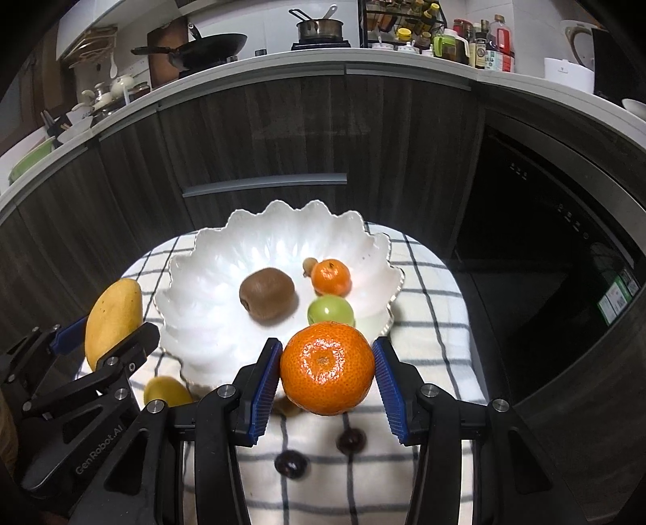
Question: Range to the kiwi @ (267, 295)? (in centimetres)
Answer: That's 26.6 cm.

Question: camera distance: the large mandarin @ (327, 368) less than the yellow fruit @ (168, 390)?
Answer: yes

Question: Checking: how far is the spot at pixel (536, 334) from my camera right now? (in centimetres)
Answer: Roughly 38.8 cm.

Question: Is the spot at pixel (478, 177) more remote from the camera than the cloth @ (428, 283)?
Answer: yes

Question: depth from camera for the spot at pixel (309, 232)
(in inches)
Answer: It's about 14.4 in away.

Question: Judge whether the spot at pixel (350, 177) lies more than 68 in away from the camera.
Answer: no

